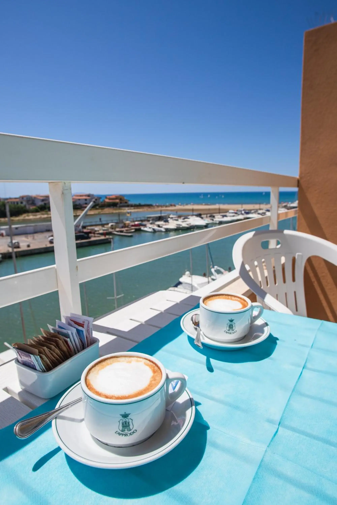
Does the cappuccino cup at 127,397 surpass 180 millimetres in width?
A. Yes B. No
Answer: B. No
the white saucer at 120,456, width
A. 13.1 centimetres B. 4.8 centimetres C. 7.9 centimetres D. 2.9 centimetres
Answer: A. 13.1 centimetres
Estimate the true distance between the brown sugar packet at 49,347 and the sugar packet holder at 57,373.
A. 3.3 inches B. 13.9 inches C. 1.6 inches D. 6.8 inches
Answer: C. 1.6 inches
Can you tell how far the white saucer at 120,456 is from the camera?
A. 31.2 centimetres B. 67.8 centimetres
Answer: A. 31.2 centimetres
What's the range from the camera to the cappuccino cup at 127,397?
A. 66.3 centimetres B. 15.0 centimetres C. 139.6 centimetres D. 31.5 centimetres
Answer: D. 31.5 centimetres
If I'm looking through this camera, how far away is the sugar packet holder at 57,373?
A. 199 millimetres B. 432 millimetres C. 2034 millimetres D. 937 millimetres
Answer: B. 432 millimetres
